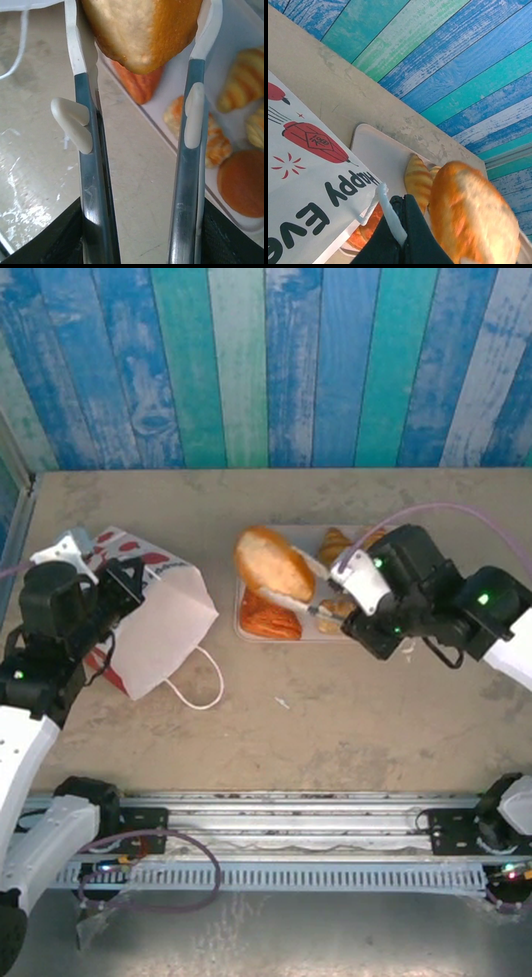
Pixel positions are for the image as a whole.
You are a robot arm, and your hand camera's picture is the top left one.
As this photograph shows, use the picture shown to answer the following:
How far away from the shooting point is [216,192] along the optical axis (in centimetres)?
32.6

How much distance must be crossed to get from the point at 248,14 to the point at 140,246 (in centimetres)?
42.2

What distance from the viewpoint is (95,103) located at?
0.096 m

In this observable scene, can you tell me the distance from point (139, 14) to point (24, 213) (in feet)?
1.013

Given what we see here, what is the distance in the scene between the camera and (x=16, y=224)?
0.306 m

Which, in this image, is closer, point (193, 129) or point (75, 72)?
point (193, 129)

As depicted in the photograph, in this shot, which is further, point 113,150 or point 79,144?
point 113,150

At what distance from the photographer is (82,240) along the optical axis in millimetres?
79

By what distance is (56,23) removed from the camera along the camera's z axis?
354 mm

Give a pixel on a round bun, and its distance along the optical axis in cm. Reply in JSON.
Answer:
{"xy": [250, 181], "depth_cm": 28.7}

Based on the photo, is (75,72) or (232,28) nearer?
(75,72)

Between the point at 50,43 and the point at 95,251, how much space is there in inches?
13.88

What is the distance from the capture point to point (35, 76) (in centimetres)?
33.9

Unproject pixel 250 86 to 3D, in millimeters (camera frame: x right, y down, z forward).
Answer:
(176, -67, 315)

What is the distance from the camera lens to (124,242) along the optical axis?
0.309 m

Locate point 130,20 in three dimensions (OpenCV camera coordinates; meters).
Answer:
(-0.001, -0.058, 0.111)

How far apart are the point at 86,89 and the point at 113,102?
0.806ft

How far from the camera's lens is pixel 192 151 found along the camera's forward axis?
0.076m
